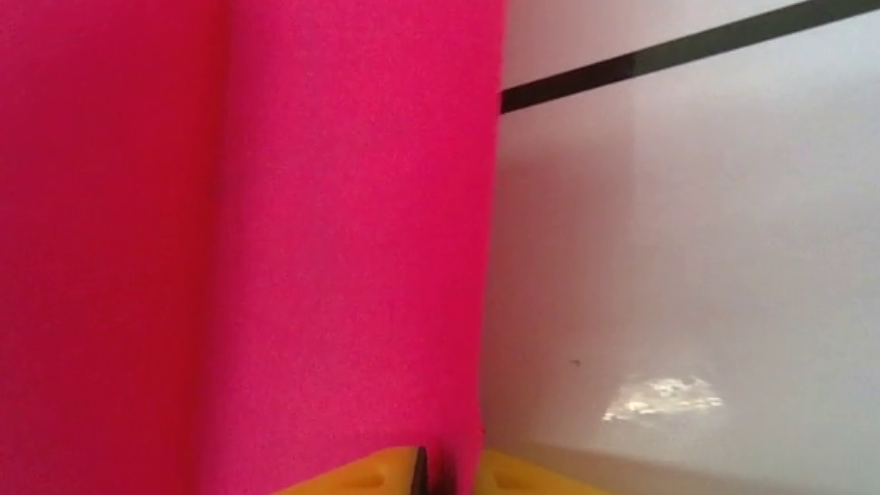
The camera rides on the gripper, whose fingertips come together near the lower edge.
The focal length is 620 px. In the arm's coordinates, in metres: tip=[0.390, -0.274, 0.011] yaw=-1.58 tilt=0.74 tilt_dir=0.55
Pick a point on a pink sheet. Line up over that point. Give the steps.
Pink sheet: at (99, 420)
Where the gripper would land: (442, 476)
Offset right in the image ≈ -0.065 m
Offset up in the image ≈ 0.006 m
Image right, in the arm's axes = (cos(yaw), sin(yaw)) = (cos(-1.58), sin(-1.58)) = (-0.009, -1.000)
Image up, in the arm's axes = (-sin(yaw), cos(yaw)) = (1.000, -0.009)
Move = offset right × image right + offset up × image up = -0.065 × (-0.009, -1.000) + 0.006 × (1.000, -0.009) = (0.007, 0.065) m
Goal = tip + move = (0.390, -0.274) + (0.007, 0.065) = (0.397, -0.209) m
Length of the move = √(0.007² + 0.065²) = 0.065 m
Lined up already (within 0.02 m)? 0.065 ≥ 0.02, so no
